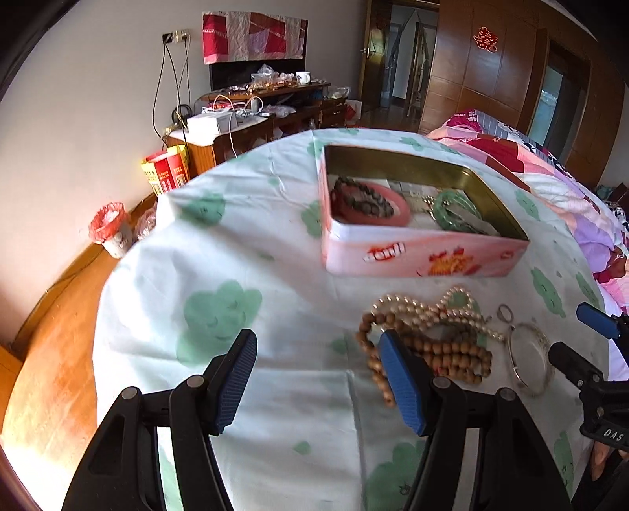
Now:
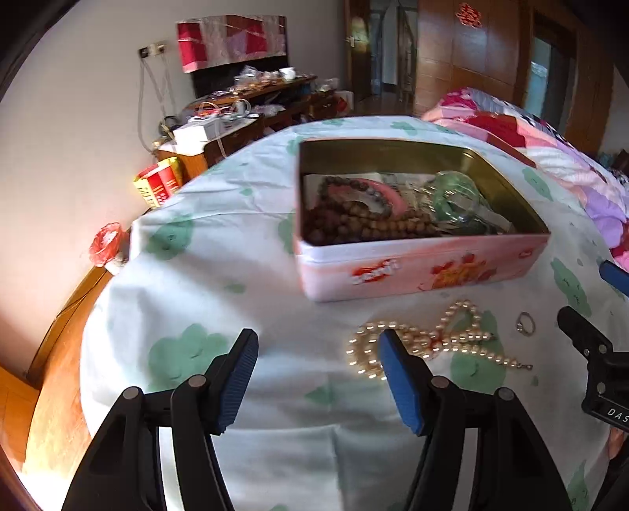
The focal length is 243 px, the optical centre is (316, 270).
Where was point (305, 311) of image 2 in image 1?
[326, 281]
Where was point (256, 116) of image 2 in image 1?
[268, 115]
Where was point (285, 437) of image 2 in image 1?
[309, 378]
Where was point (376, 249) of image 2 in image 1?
[388, 233]
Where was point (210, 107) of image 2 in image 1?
[224, 101]
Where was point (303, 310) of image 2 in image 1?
[324, 280]
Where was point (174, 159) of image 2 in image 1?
[183, 147]
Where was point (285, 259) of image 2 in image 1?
[309, 240]
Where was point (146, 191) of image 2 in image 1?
[152, 175]
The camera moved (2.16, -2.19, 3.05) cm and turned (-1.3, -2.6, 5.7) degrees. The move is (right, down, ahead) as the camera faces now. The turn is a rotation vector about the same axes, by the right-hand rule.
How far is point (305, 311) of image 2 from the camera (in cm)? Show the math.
Same point in image 1: (326, 281)
Lens distortion: small
Corrected for the turn = (326, 281) rotated by (1.3, 2.6, -5.7) degrees = (338, 274)
Disparity in y = 274 − 311 = -37 px
Pixels from centre = 274 − 270 = 4 px
Depth = (focal length × move down − pixels from centre × move ahead) ÷ disparity = (243 × (-2.19) − 4 × 3.05) ÷ (-37) = (-532.17 − 12.2) ÷ (-37) = -544.37 ÷ (-37) = 14.7 cm
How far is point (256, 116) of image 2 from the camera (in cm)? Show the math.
Same point in image 1: (268, 115)
Lens distortion: too large to triangulate
Estimated depth ≈ 106.3 cm
